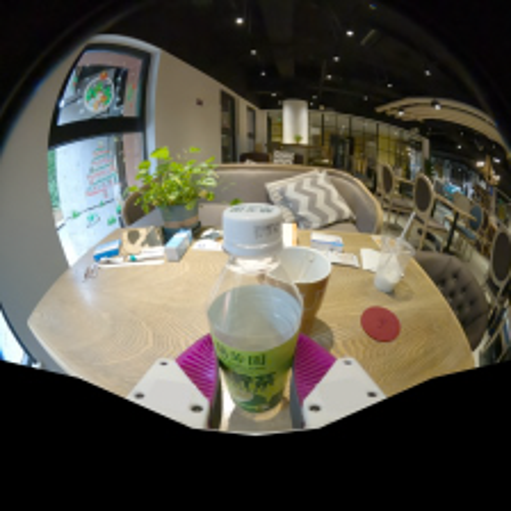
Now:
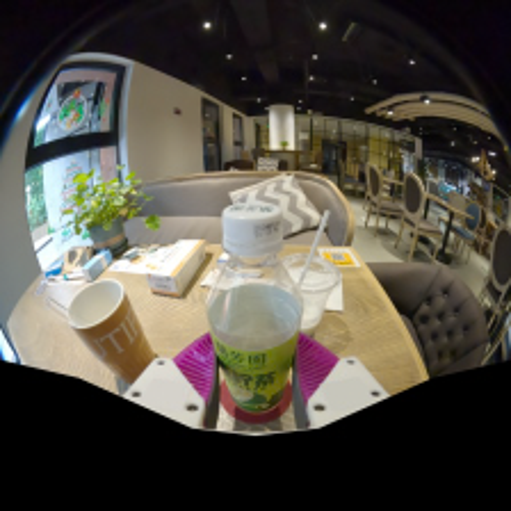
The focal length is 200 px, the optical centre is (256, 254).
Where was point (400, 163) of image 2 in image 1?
[407, 161]
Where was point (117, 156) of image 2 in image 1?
[144, 142]
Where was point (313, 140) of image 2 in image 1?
[324, 135]
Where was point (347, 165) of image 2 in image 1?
[355, 160]
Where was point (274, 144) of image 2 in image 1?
[288, 138]
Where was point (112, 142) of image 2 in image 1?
[139, 128]
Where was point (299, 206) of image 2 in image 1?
[333, 200]
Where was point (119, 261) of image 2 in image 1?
[201, 240]
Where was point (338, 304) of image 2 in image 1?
[400, 272]
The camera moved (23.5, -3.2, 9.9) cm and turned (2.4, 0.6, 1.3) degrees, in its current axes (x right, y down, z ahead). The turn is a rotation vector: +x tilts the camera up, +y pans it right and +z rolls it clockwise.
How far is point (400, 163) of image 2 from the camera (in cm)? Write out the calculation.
Match in image 1: (407, 161)
Lens distortion: too large to triangulate
Depth by eye ≈ 463.5 cm
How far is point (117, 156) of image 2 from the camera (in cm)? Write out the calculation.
Match in image 1: (144, 142)
Lens distortion: too large to triangulate
Depth by eye ≈ 141.8 cm
